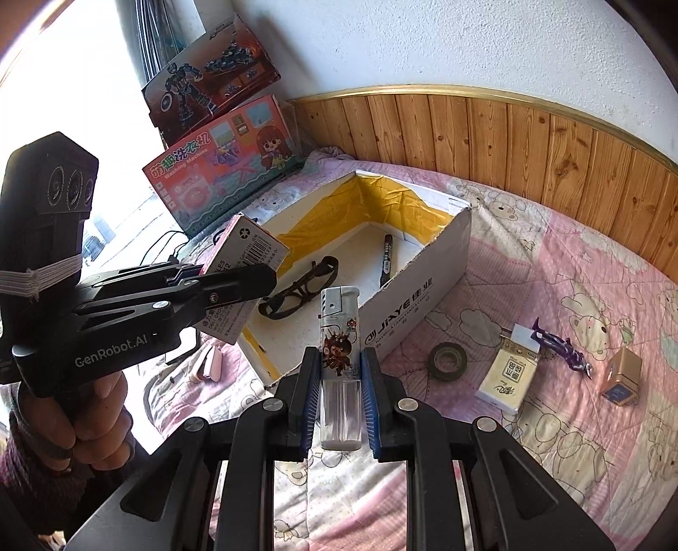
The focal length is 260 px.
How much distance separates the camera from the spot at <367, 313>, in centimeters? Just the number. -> 22.7
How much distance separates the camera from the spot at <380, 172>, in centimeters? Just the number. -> 62.2
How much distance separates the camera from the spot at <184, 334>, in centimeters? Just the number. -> 42.5
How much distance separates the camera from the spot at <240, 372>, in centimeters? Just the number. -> 34.8
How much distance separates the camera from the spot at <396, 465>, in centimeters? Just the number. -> 22.1
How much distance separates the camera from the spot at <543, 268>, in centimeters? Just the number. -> 32.1
